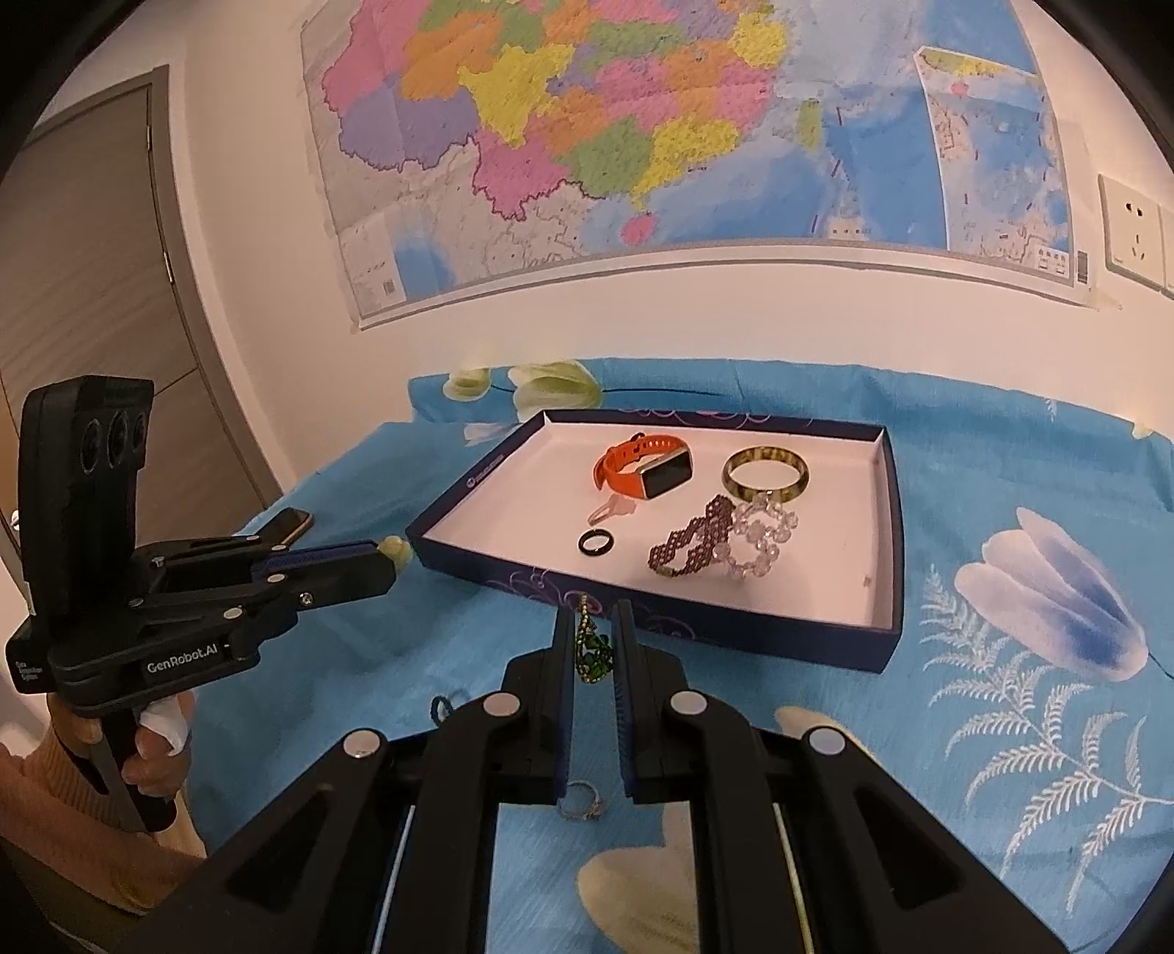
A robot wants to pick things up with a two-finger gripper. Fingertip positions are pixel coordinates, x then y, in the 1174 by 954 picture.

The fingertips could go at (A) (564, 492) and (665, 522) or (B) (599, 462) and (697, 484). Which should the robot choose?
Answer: B

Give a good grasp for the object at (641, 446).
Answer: [[584, 478], [702, 459]]

